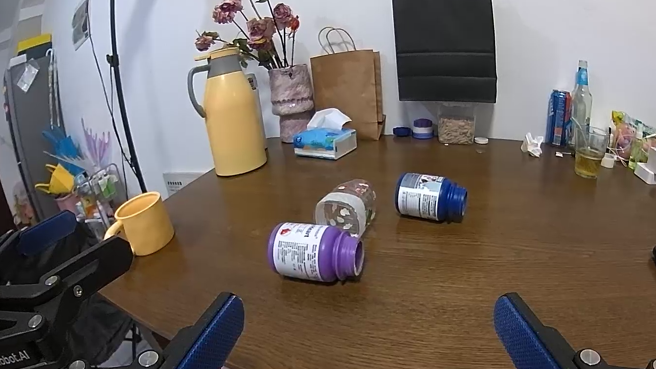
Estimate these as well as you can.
The blue bottle at pixel [426, 196] — how wide is it in reality?
A: 10 centimetres B: 6 centimetres
=> B
Compute the depth of the yellow mug at pixel [144, 220] in camera coordinates.
A: 38 centimetres B: 21 centimetres C: 12 centimetres
=> A
Compute the real length of the blue bottle at pixel [426, 196].
A: 28 centimetres B: 6 centimetres C: 10 centimetres D: 17 centimetres
=> C
